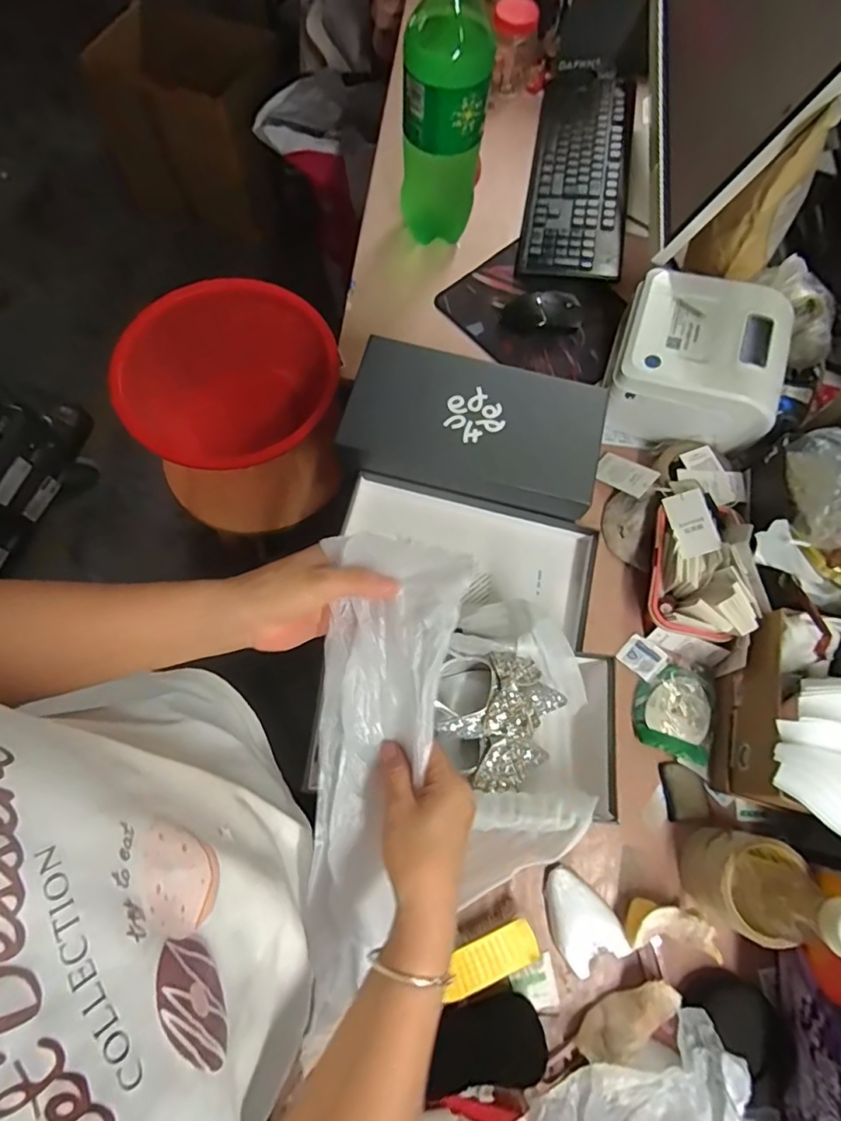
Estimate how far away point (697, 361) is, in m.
0.621
